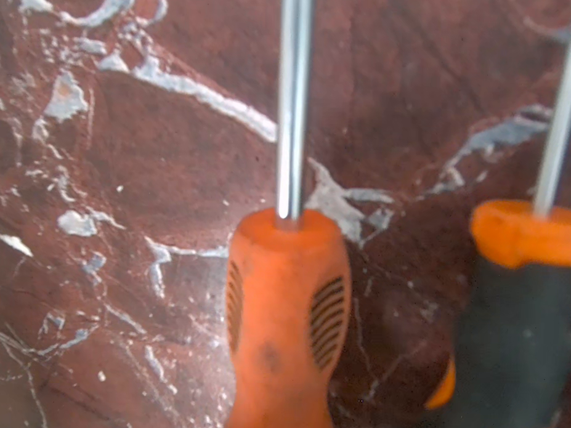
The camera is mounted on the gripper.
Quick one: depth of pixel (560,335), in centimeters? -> 7cm
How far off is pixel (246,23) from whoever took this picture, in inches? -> 3in
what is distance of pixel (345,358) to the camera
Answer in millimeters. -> 100mm
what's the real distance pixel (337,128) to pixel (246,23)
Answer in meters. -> 0.03m
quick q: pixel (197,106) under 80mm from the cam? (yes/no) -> No
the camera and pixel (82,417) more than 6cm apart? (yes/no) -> Yes
